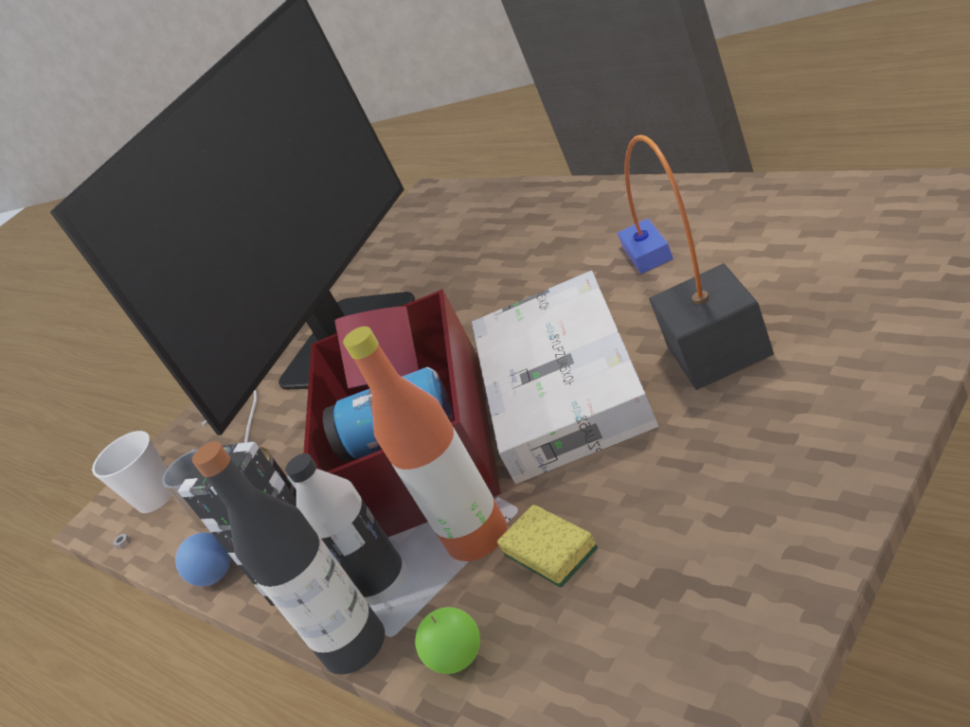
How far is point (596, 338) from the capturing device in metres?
1.287

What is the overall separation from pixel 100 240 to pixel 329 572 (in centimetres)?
51.5

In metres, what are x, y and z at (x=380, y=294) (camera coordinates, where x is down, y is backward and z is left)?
(-0.113, -1.698, 0.173)

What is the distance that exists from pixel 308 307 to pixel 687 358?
62.4cm

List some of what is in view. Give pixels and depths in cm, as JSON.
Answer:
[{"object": "box", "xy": [558, 379], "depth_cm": 125.4}, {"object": "ball", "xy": [202, 559], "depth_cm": 126.3}]

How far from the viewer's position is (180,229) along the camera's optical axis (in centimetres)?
135.2

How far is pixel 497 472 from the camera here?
125.0cm

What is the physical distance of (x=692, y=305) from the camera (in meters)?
1.211

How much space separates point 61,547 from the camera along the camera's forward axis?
5.021ft

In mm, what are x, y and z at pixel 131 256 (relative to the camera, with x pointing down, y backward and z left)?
(-134, -1282, 440)

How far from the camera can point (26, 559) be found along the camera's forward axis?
2761 millimetres

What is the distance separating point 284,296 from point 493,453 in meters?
0.441

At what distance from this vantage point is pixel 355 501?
1.103 meters

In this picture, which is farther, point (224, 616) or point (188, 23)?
point (188, 23)

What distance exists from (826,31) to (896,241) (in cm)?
226.0

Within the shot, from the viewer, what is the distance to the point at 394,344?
1.271 metres

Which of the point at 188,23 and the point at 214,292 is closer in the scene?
the point at 214,292

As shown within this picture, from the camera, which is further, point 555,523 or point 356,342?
point 555,523
